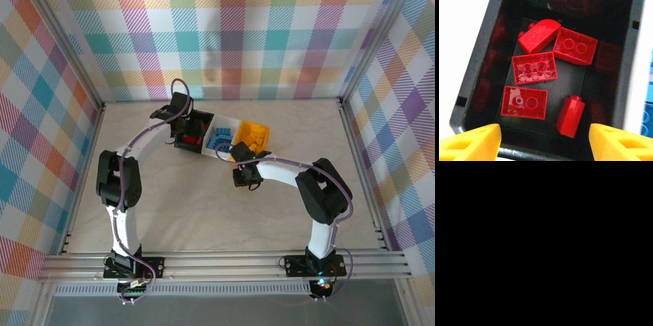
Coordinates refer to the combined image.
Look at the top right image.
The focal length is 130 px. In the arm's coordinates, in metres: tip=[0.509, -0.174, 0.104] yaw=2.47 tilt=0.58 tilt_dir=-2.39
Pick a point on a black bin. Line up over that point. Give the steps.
Black bin: pixel (474, 72)
Where the gripper would land: (540, 118)
Error right in the image ≈ -0.051 m
Error up in the image ≈ 0.041 m
Image right, in the arm's axes = (cos(yaw), sin(yaw)) = (cos(2.47), sin(2.47)) = (-0.783, 0.622)
Image up, in the arm's axes = (-sin(yaw), cos(yaw)) = (-0.622, -0.783)
Move = error right × image right + error up × image up = -0.051 × (-0.783, 0.622) + 0.041 × (-0.622, -0.783) = (0.014, -0.064) m
New position = tip + move = (0.509, -0.174) + (0.014, -0.064) = (0.523, -0.238) m
Length of the move = √(0.014² + (-0.064)²) = 0.066 m
Lined up already (within 0.02 m)? 0.066 ≥ 0.02, so no
